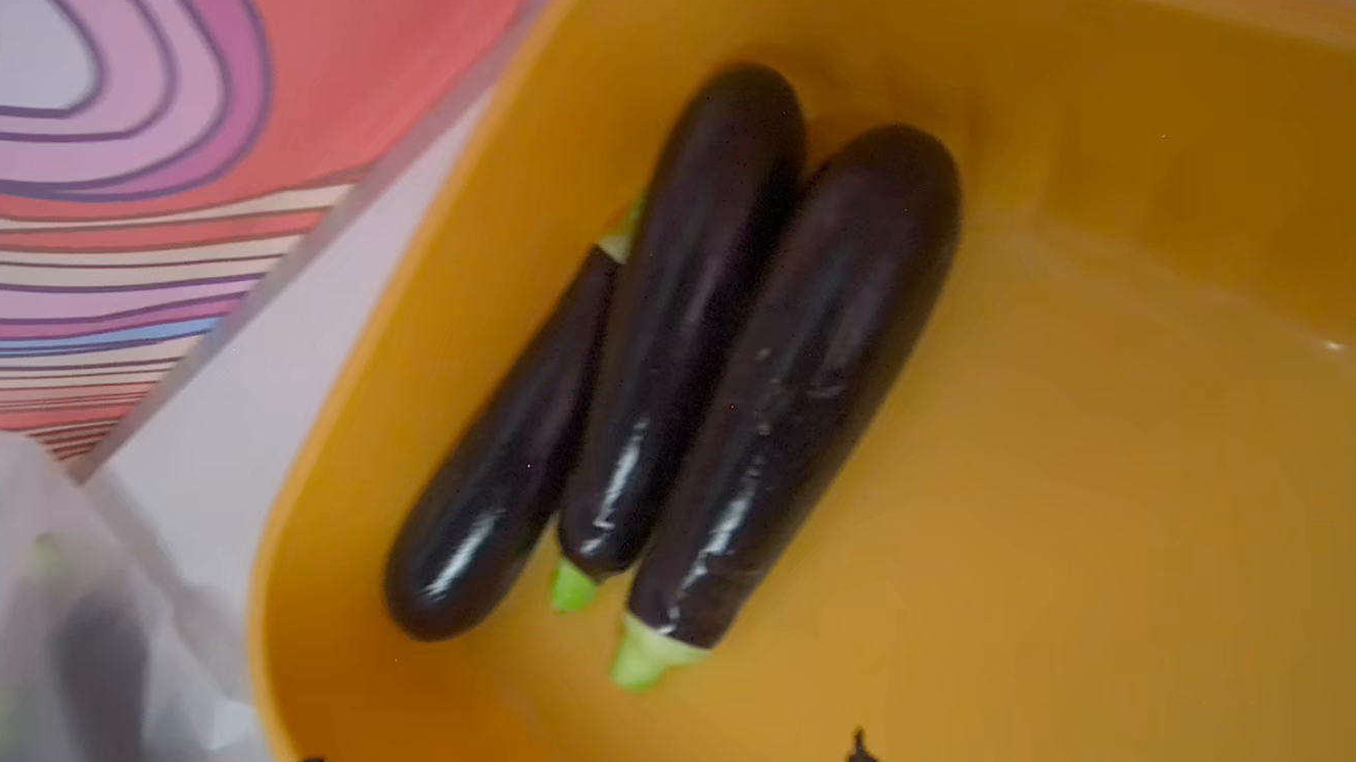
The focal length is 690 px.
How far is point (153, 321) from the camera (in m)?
0.393
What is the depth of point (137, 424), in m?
0.410
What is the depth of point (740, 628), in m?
0.204
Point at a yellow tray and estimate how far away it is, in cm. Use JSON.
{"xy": [1186, 585], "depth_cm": 15.3}
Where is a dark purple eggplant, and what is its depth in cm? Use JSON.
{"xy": [859, 266], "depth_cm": 16.9}
